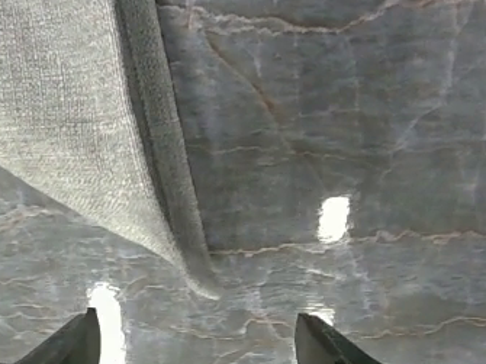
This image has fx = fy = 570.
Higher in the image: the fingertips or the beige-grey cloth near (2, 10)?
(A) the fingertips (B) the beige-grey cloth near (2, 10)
B
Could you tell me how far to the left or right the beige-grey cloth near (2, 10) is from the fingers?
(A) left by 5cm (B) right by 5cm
A
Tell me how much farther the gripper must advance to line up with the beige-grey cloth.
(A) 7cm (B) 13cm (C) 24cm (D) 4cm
A
